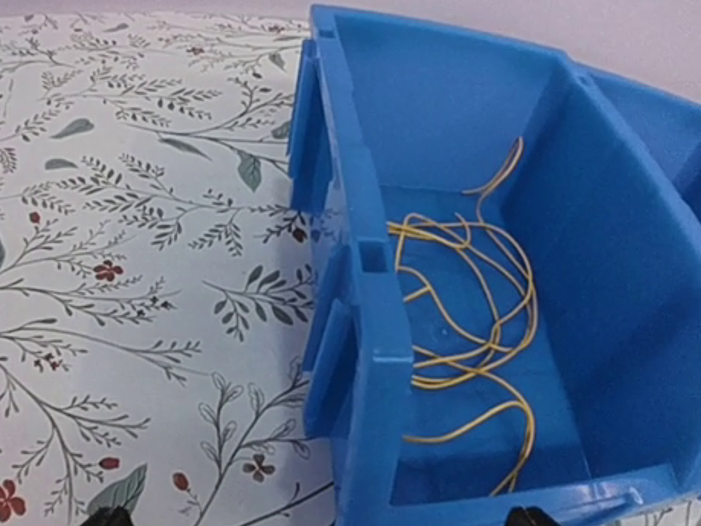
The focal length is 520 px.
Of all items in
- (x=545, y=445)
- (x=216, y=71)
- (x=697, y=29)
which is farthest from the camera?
(x=697, y=29)

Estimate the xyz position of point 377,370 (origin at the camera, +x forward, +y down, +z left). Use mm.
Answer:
(118, 25, -6)

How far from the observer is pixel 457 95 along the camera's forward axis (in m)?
0.28

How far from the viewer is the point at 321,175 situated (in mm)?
250

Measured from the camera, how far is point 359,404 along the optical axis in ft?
0.40

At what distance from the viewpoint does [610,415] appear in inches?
8.53

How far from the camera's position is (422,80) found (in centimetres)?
27.3

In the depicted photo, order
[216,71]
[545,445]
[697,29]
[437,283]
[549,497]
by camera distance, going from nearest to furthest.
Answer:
[549,497] < [545,445] < [437,283] < [216,71] < [697,29]

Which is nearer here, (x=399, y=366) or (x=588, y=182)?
(x=399, y=366)

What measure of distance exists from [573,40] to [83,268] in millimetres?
610

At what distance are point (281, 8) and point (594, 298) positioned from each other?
44.0 centimetres

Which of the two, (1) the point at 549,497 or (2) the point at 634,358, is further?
(2) the point at 634,358

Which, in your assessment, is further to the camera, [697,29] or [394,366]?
[697,29]

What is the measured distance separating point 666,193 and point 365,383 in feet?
0.54

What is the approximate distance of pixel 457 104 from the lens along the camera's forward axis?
28.6 cm

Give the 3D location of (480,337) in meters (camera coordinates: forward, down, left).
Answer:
(0.263, 0.038, -0.068)

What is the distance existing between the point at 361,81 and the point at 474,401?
174 millimetres

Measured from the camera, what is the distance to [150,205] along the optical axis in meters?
0.28

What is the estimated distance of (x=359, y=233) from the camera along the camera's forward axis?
0.14m

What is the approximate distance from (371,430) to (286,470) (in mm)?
99

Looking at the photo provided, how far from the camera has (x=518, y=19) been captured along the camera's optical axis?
0.55 m

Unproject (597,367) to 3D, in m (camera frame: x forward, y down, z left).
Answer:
(0.230, 0.050, -0.120)

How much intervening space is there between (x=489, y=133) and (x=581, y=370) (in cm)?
14.8
